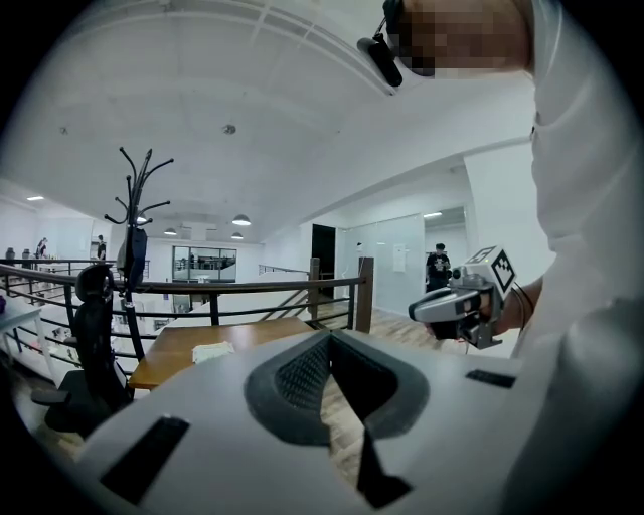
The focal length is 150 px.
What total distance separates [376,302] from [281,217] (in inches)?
143.68

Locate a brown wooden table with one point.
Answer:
[182,347]

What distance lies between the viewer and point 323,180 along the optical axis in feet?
8.877

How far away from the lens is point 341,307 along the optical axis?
4.184 m

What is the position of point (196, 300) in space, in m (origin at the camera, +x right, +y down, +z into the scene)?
(-6.140, 2.069, 5.810)

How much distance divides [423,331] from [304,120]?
435.3 cm

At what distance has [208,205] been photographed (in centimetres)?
464.3

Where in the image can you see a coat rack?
[136,202]

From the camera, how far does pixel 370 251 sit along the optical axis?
4.247 meters

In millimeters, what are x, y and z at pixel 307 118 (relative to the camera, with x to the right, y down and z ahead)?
(-310, -2384, 2050)

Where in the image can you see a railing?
(253, 293)

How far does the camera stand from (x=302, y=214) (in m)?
3.289

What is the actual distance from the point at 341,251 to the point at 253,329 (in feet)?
13.804

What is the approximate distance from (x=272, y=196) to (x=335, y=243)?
2.623m

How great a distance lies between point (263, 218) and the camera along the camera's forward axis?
18.419 ft

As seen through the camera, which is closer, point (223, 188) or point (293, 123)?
point (293, 123)

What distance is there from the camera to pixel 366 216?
4.436m

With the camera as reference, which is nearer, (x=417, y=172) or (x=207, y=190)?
(x=417, y=172)

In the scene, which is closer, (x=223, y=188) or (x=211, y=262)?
(x=223, y=188)

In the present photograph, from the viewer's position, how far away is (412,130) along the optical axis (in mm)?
1302

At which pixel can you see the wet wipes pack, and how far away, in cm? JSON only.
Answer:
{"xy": [212, 351], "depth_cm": 55.0}
